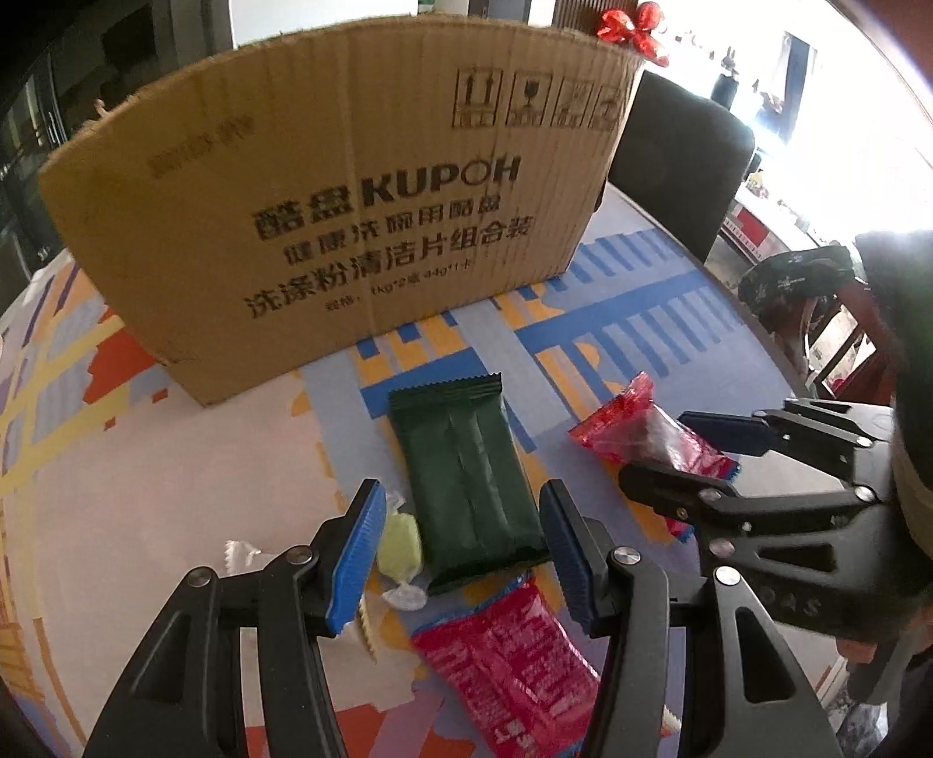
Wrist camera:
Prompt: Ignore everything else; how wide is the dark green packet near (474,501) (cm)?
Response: 4.6

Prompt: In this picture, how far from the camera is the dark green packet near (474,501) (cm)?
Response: 13.8

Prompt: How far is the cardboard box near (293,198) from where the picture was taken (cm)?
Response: 9.4

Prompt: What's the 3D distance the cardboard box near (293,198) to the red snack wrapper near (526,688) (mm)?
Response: 186

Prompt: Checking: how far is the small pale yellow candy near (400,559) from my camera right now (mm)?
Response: 126

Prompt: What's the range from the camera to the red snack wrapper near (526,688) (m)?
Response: 0.096

